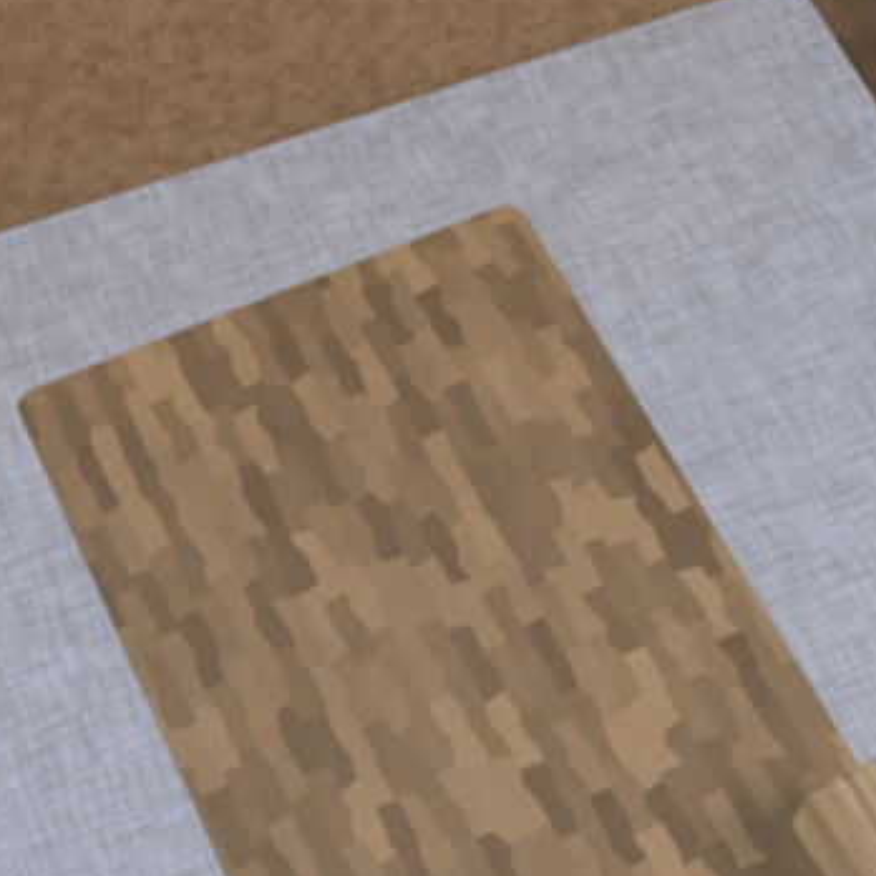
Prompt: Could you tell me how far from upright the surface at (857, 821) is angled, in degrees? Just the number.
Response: 90

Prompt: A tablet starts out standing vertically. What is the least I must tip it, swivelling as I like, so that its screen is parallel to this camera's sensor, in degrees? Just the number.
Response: 60

